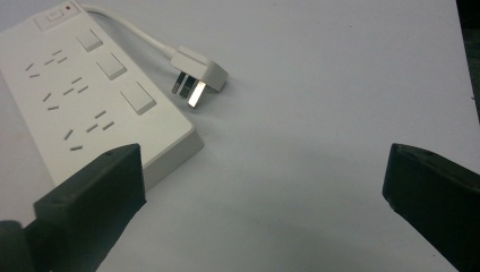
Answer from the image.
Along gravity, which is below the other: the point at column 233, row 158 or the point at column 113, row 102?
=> the point at column 233, row 158
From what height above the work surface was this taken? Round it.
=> roughly 15 centimetres
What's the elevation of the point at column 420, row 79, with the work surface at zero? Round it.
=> roughly 0 centimetres
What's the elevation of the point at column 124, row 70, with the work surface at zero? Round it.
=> roughly 3 centimetres
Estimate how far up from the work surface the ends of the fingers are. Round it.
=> roughly 5 centimetres
